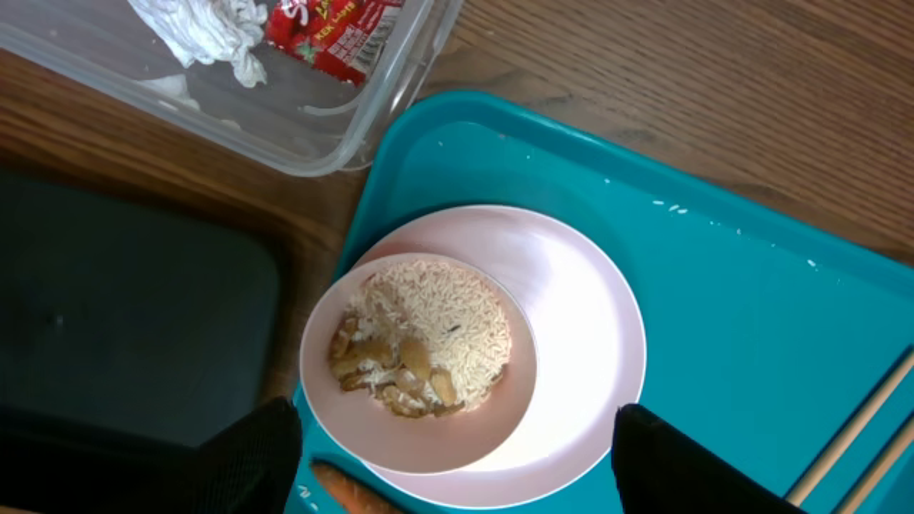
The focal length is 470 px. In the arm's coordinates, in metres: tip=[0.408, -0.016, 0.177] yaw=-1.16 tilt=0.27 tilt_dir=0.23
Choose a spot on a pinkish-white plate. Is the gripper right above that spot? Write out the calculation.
Pinkish-white plate: at (537, 256)
Going straight down, the gripper lands at: (441, 264)
Error right in the picture ≈ 0.055 m
Error up in the picture ≈ 0.002 m
Picture right, in the arm's axes = (cos(yaw), sin(yaw)) = (cos(-1.16), sin(-1.16)) = (0.399, -0.917)
Picture up, in the arm's axes = (-sin(yaw), cos(yaw)) = (0.917, 0.399)
Move = error right × picture right + error up × picture up = 0.055 × (0.399, -0.917) + 0.002 × (0.917, 0.399) = (0.024, -0.050) m
New position = tip + move = (0.408, -0.016) + (0.024, -0.050) = (0.432, -0.066) m
Distance to move = √(0.024² + (-0.050)²) = 0.055 m
Lined up (within 0.02 m)? 0.055 ≥ 0.02, so no
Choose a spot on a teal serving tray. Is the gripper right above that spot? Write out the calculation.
Teal serving tray: at (779, 307)
Going straight down, the gripper lands at: (441, 264)
Error right in the picture ≈ 0.210 m
Error up in the picture ≈ -0.031 m
Picture right, in the arm's axes = (cos(yaw), sin(yaw)) = (cos(-1.16), sin(-1.16)) = (0.399, -0.917)
Picture up, in the arm's axes = (-sin(yaw), cos(yaw)) = (0.917, 0.399)
Move = error right × picture right + error up × picture up = 0.210 × (0.399, -0.917) + (-0.031) × (0.917, 0.399) = (0.055, -0.205) m
New position = tip + move = (0.408, -0.016) + (0.055, -0.205) = (0.463, -0.221) m
Distance to move = √(0.055² + (-0.205)²) = 0.212 m
Lined up (within 0.02 m)? 0.212 ≥ 0.02, so no
